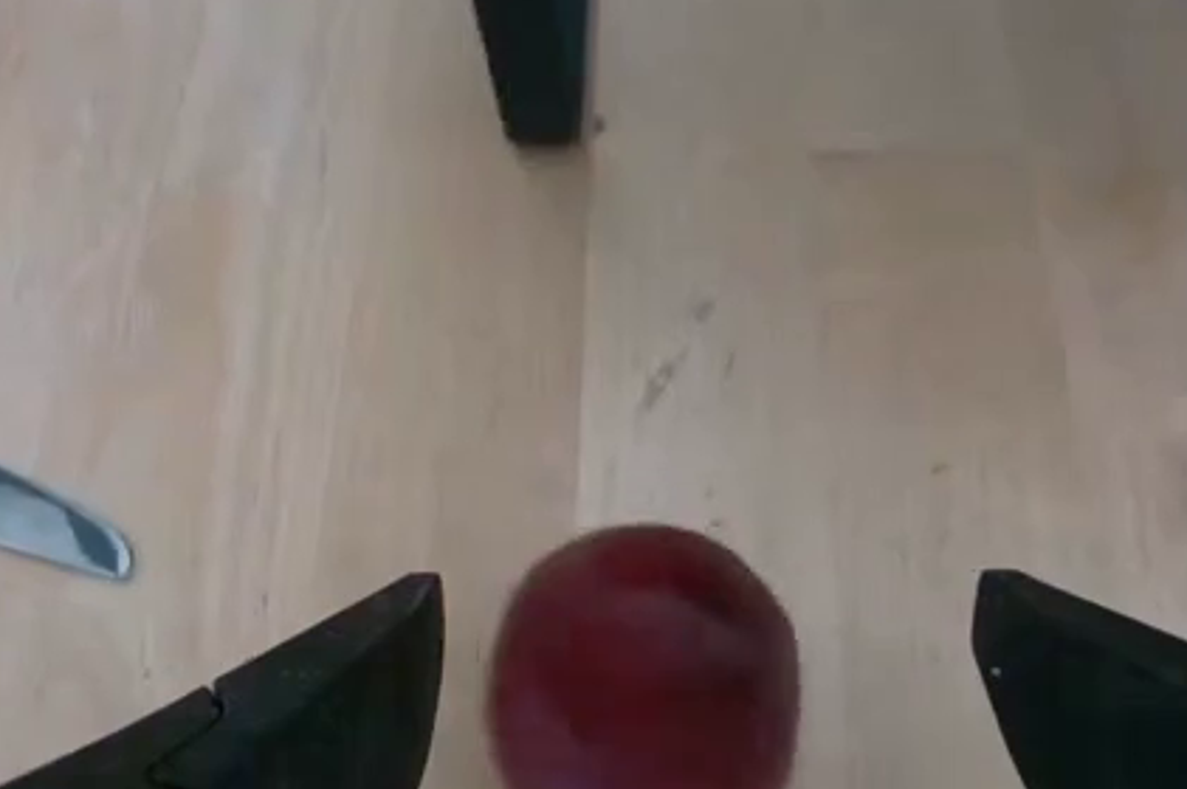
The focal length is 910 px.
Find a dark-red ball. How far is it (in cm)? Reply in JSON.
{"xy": [644, 694], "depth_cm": 12.0}
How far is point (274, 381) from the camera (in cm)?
17.9
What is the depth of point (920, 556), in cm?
16.4
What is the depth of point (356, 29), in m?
0.212
